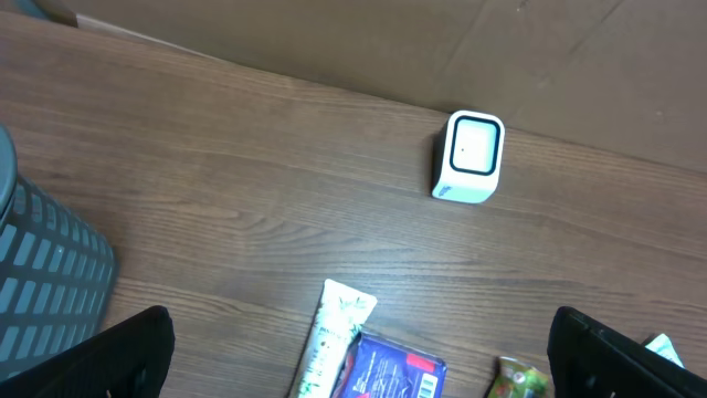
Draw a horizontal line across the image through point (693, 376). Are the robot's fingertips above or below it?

above

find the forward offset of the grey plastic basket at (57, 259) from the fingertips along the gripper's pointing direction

20.1 cm

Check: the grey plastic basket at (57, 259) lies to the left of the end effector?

yes

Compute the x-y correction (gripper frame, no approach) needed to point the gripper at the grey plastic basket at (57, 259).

left 27.7 cm, down 12.3 cm

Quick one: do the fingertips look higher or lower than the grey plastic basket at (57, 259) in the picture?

lower

